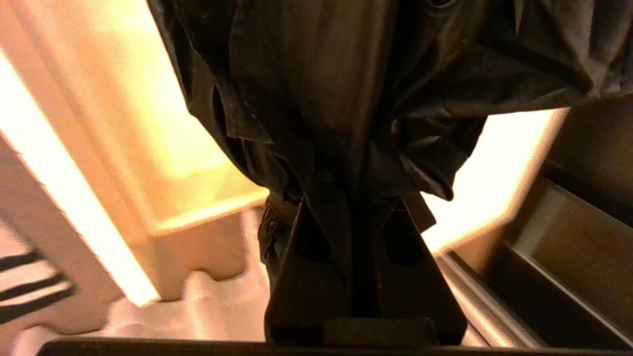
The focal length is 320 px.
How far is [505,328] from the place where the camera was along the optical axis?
64.0 centimetres

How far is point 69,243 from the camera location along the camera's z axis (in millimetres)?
606

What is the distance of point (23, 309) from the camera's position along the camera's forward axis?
1.969 ft

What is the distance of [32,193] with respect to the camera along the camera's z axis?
548mm
